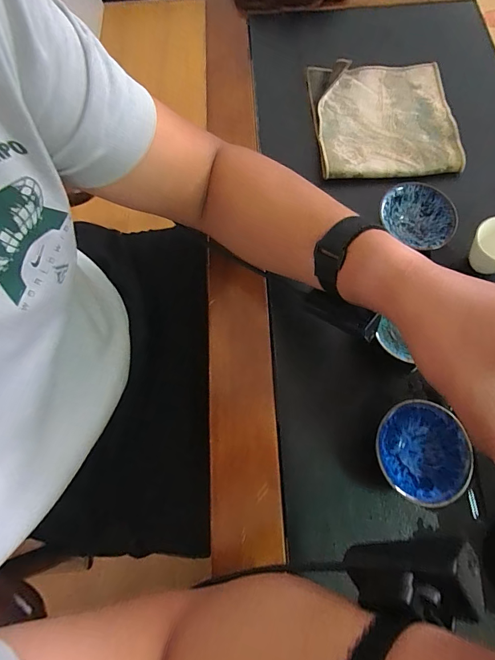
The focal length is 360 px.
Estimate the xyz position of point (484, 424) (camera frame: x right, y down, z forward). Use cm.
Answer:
(14.4, 5.7, 20.1)

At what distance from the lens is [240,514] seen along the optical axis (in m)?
0.332

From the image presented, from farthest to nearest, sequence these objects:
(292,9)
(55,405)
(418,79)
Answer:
(292,9)
(418,79)
(55,405)

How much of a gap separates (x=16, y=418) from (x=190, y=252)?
0.374 metres

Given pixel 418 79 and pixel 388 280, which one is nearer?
pixel 388 280

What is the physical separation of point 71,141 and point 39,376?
0.190 meters

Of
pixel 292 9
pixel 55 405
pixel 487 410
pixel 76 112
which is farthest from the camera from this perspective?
pixel 292 9

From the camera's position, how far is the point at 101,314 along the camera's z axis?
434mm

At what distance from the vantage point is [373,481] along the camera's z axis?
34.2 cm

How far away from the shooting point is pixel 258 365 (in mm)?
379

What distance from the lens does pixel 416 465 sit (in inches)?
12.88

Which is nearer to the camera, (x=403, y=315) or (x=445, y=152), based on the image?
(x=403, y=315)

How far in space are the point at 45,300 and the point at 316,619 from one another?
0.282 metres

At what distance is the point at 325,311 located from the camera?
0.317 metres

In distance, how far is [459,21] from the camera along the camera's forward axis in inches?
19.14

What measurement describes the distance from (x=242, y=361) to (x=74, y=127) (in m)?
0.243

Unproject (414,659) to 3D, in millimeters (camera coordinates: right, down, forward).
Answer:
(70, 136, 146)

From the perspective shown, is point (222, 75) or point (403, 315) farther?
point (222, 75)

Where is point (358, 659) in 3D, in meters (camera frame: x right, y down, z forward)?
(0.051, 0.147, 0.160)

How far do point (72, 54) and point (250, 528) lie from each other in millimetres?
375

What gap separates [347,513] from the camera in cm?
34.2

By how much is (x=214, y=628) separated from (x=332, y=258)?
9.89 inches

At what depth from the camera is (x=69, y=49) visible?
0.727ft
